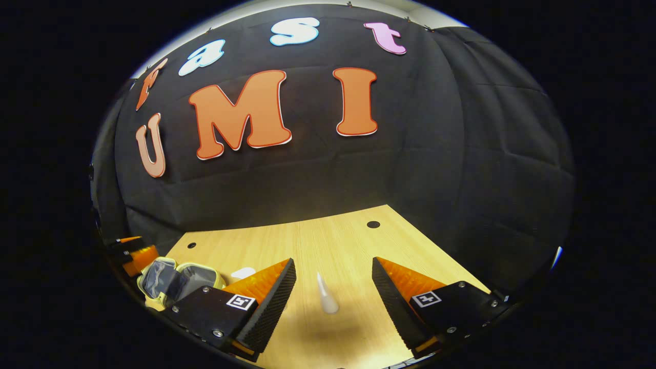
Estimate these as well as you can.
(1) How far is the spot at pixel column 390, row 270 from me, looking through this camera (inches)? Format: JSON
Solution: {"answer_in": 4.4}
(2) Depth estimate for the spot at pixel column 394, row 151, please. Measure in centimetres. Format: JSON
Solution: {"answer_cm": 64.7}
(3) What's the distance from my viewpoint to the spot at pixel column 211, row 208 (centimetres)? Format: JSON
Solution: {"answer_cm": 57.8}
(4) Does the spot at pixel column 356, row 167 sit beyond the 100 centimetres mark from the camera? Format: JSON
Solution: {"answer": false}
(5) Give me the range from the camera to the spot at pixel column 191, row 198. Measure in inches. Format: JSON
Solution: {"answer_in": 20.8}
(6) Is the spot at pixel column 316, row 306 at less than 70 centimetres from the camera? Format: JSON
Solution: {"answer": true}
